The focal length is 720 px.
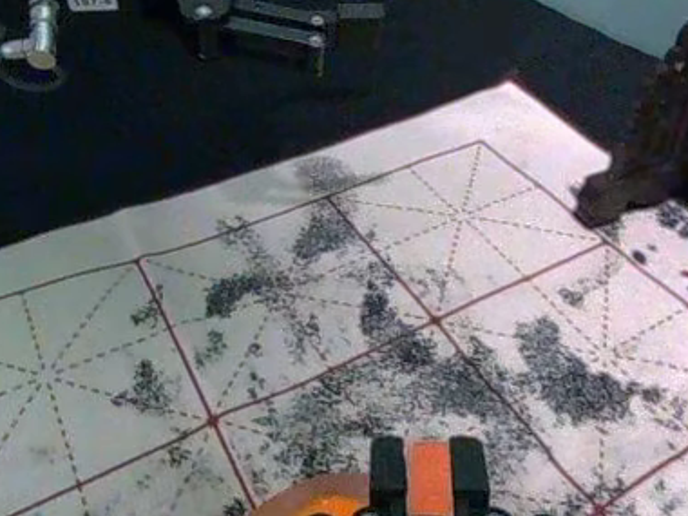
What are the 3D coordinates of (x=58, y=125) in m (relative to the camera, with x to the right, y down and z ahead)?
(-0.165, -0.077, 0.421)

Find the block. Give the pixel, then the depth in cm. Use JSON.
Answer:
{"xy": [428, 477], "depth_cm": 15.7}

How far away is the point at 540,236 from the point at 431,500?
0.21 m

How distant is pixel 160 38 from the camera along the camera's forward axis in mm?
500

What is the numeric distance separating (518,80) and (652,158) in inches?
5.52

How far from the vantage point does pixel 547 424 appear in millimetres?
261

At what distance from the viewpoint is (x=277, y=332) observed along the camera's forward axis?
301mm

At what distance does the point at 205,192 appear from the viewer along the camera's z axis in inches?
14.63

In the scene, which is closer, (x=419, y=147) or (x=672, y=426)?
(x=672, y=426)

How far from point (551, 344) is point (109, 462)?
0.17 m

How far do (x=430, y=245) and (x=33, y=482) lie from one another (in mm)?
188

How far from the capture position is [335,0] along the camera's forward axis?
1.784 ft

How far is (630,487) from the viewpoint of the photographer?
0.24 meters

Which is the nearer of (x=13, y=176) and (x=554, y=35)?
(x=13, y=176)

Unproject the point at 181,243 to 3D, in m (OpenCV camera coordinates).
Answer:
(-0.076, -0.007, 0.343)

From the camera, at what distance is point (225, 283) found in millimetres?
323

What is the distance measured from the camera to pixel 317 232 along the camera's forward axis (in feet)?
1.13

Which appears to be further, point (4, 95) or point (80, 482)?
point (4, 95)
